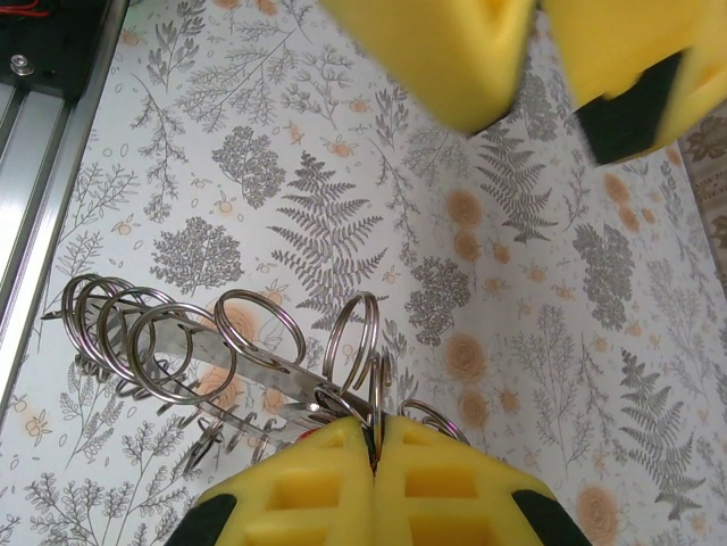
Ranking the spot at (x=474, y=485) and the spot at (x=406, y=139) by depth, the farther comes out as the spot at (x=406, y=139).
Ranking the spot at (x=492, y=379) and the spot at (x=152, y=193) by depth, the farther comes out as the spot at (x=492, y=379).
Ranking the spot at (x=314, y=273) and the spot at (x=76, y=388) by depth, the farther comes out as the spot at (x=314, y=273).
The real-world distance between the spot at (x=152, y=193) and the spot at (x=527, y=322) is approximately 33.7 cm.
The distance between the camera and the spot at (x=527, y=322) comes out to 41.5 cm.
